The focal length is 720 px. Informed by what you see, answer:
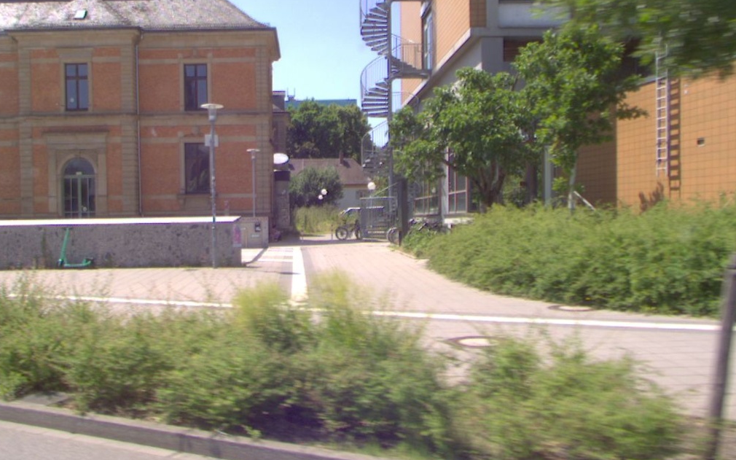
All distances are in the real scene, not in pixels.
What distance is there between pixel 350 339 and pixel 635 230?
7.42 metres

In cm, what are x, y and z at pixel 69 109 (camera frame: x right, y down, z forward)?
(-1576, -608, 3630)

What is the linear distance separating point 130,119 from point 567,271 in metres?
30.1

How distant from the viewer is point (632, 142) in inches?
931

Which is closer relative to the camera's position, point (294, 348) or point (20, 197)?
point (294, 348)

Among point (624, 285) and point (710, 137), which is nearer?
point (624, 285)

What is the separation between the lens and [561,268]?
11152mm

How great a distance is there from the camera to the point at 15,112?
36.5 metres

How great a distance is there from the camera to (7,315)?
7115mm

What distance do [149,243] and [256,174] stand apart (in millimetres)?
18698

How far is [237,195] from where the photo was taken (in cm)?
3762

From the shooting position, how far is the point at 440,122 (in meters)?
24.9

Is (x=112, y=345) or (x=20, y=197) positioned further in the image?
(x=20, y=197)

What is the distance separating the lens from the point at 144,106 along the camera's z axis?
37142mm

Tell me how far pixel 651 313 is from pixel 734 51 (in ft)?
20.6

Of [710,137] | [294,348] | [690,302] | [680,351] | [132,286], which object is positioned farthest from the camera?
[710,137]

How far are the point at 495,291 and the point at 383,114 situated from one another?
23.4m

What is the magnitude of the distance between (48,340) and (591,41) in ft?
16.7

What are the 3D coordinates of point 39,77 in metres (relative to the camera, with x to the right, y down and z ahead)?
(-17.18, -7.67, 35.89)

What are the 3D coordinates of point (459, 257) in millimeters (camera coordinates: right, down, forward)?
(1889, 557, 15363)

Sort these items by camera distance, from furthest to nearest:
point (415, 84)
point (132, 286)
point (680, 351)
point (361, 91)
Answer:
point (415, 84) → point (361, 91) → point (132, 286) → point (680, 351)

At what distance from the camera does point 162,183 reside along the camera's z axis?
37.2 meters

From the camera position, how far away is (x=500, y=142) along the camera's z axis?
21.9 m
